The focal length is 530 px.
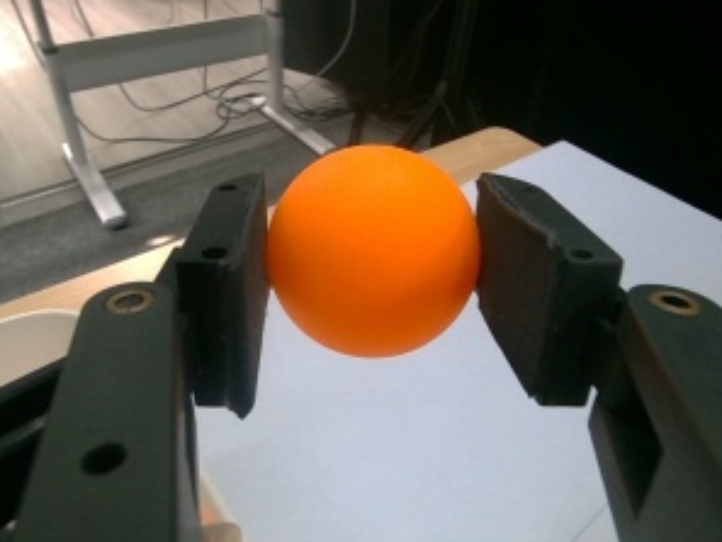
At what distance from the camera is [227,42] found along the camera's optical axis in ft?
6.135

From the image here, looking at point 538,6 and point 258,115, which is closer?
point 538,6

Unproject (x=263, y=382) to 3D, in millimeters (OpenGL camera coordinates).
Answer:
(-69, -79, -373)

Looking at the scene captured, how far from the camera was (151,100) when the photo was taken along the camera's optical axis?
2229mm

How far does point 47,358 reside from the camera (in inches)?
8.97

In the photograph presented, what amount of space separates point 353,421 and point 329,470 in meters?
0.039

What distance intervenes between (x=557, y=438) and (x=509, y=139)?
0.480m

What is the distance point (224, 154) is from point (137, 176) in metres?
0.327

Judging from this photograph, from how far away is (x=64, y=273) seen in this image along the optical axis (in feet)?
4.583

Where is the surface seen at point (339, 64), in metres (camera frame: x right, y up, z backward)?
(-0.088, 0.811, -2.050)

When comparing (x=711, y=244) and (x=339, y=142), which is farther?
(x=339, y=142)

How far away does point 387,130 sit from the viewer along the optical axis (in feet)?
7.153

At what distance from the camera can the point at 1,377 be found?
0.727ft

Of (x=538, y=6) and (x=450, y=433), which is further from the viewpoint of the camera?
(x=538, y=6)

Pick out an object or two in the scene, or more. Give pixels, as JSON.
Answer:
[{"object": "orange ball", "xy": [373, 251]}]

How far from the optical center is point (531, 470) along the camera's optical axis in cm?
34.4

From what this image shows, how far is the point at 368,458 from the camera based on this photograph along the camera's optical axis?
1.109ft

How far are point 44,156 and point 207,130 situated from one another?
0.598 meters
